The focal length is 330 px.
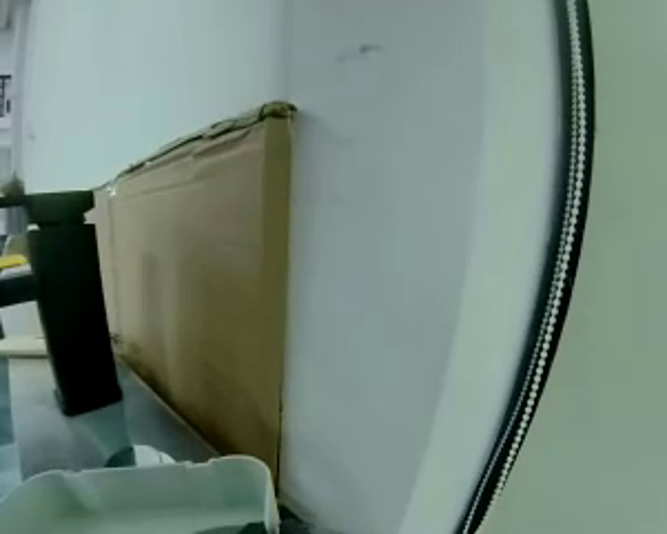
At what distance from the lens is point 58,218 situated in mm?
198

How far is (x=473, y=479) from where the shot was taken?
0.277 meters

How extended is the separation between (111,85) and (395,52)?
51.4 centimetres

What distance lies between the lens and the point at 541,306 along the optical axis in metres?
0.255

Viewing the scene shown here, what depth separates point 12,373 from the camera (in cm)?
25.2

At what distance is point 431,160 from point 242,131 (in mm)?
103

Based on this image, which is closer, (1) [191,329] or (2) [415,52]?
(2) [415,52]

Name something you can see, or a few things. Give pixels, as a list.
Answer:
- soap dish (122, 526)

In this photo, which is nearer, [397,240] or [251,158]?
[397,240]

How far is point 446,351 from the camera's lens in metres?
0.128

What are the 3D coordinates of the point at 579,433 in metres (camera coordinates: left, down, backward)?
(-0.225, 0.132, -0.244)

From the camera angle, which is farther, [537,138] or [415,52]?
[537,138]

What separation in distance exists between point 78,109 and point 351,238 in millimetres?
762

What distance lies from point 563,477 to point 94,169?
0.789 meters

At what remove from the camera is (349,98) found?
0.151 m

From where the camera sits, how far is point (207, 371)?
0.233 metres

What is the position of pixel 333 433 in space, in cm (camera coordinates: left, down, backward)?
(-0.2, 8.9, -16.5)

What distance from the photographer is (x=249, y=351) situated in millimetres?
196
